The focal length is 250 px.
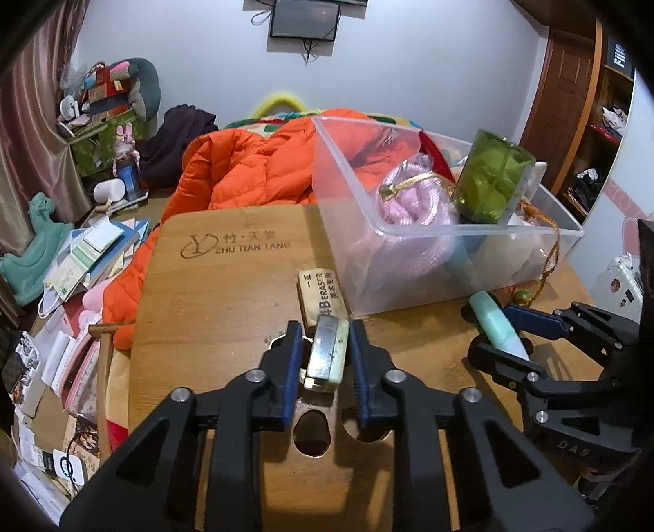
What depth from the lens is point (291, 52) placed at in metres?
1.156

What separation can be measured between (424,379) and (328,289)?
81mm

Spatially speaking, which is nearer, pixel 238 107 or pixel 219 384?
pixel 219 384

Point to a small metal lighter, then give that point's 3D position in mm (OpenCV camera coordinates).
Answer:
(327, 353), at (0, 41, 110)

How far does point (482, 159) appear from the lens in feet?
0.363

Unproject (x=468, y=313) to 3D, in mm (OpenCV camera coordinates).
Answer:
(106, 37, 166)

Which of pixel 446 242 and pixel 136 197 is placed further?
pixel 136 197

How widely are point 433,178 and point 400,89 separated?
71.96 inches

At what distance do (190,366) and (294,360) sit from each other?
73 millimetres

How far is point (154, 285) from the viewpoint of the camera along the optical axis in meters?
0.146

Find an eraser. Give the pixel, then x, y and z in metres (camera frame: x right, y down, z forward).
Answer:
[321,294], at (-0.003, 0.018, 0.148)

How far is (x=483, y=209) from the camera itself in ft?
0.397

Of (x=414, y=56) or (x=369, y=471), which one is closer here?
(x=369, y=471)

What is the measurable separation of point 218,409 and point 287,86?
176.6 centimetres

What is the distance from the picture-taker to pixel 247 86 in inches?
50.00

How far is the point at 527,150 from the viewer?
1.585 meters

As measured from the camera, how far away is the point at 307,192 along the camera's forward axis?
0.277m

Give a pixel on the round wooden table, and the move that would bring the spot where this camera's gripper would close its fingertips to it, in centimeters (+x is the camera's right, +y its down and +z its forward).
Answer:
(212, 311), offset (-7.1, -0.5, 1.2)

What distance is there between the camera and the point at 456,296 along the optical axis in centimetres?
17.1

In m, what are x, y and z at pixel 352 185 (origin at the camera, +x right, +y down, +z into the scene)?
(0.012, -0.038, 0.117)
